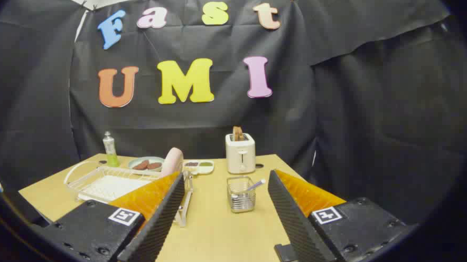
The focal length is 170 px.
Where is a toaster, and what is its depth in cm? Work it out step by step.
Pixel: (239, 154)
Endpoints: (226, 154), (255, 152)
Size in pixels = sqrt((255 - 226)^2 + (154 - 152)^2) = 29 px
Real size: about 12.4 cm
Distance from the camera = focal length * real size / size in pixels = 170 * 12.4 / 29 = 72.7 cm
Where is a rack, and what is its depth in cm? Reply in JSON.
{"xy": [106, 182], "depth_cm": 48.7}
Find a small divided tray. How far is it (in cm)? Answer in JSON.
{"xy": [198, 166], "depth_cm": 78.6}
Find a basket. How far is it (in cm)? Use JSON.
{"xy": [241, 195], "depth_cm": 40.3}
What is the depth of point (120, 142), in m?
0.944
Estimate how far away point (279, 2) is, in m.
1.068
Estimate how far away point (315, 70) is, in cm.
104.4
